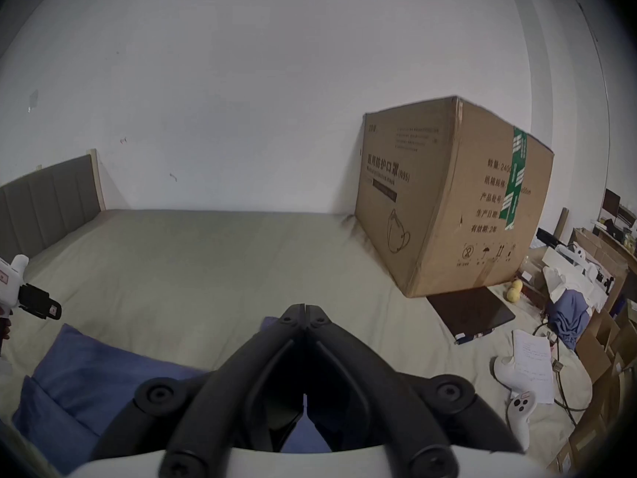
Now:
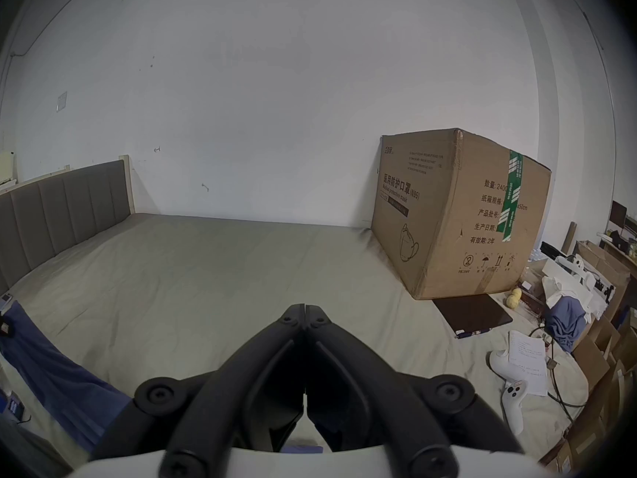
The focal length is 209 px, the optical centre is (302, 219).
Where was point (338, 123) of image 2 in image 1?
[316, 100]
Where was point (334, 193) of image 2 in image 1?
[314, 177]
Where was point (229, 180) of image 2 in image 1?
[198, 168]
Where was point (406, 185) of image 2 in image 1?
[394, 166]
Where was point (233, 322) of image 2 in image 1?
[194, 334]
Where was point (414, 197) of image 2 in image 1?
[404, 179]
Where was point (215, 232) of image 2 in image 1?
[184, 226]
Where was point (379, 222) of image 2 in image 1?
[363, 208]
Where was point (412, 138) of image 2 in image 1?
[399, 112]
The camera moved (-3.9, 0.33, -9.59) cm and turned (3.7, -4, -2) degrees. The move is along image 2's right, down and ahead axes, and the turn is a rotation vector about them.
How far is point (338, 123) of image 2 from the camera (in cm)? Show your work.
Same point in image 1: (316, 100)
Lens distortion: too large to triangulate
Depth by eye ≈ 95.7 cm
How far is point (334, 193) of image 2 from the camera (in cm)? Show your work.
Same point in image 1: (314, 177)
Lens distortion: small
Without the rotation = (314, 177) rotated by (-3.7, 4, 2) degrees = (330, 191)
Shift in x = 330 - 334 = -4 px, too small to triangulate
Depth by eye ≈ 107.4 cm
